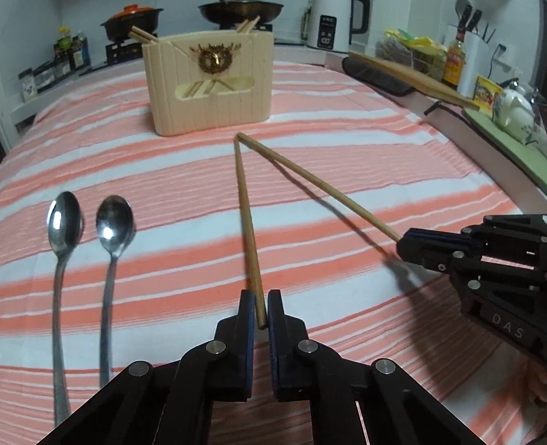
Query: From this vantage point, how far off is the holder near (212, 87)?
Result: 265 mm.
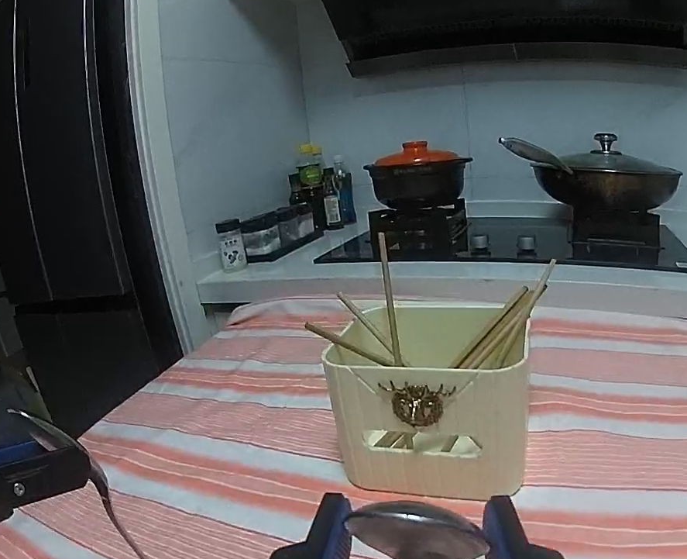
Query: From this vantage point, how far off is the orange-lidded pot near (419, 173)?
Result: 1001 mm.
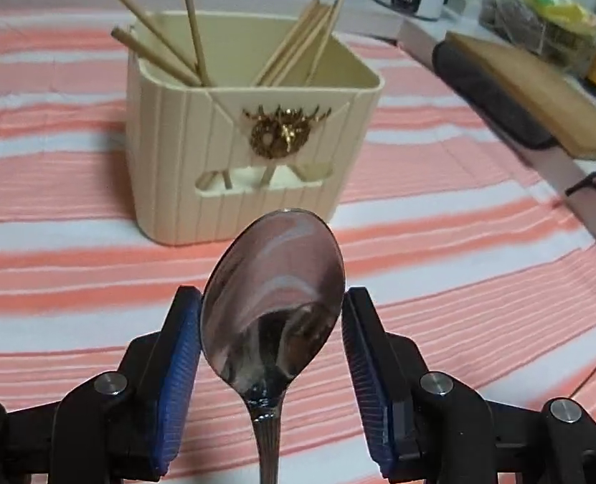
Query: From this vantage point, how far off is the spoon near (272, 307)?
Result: 115 mm.
